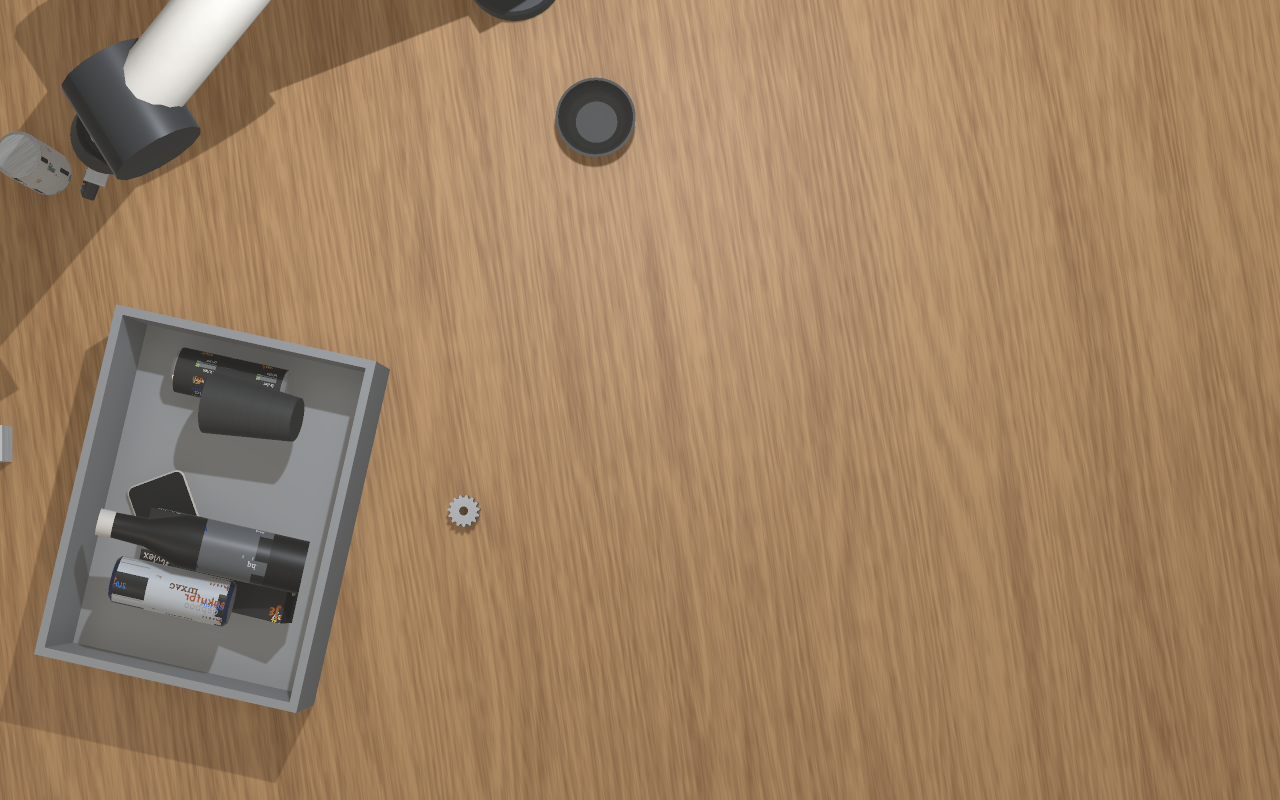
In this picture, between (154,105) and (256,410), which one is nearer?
(154,105)

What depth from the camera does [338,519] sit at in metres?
2.496

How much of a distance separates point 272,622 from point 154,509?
18.9 centimetres

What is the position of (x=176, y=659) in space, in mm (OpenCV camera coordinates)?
(-539, 302, 2607)

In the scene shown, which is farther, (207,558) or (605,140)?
(605,140)

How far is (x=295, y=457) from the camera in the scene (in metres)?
2.619

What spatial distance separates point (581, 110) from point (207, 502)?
2.080ft

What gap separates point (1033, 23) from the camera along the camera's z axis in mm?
2636

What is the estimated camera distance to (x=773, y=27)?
2.642m

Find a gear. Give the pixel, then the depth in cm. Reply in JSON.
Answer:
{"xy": [459, 506], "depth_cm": 259.5}

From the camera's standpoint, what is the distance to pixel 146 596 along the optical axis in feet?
8.163

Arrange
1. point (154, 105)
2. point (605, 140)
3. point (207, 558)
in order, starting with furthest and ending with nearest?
point (605, 140)
point (207, 558)
point (154, 105)

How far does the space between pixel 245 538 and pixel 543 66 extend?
0.655 metres

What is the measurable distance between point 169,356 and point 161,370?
1.9cm

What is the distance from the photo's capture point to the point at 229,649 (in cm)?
260.7

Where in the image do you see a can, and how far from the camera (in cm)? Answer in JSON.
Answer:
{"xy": [172, 591], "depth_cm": 248.8}

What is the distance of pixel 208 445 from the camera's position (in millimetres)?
2622

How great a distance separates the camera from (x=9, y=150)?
2.514 m

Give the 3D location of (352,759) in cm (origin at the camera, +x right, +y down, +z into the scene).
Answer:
(-33.3, 41.7, 259.9)
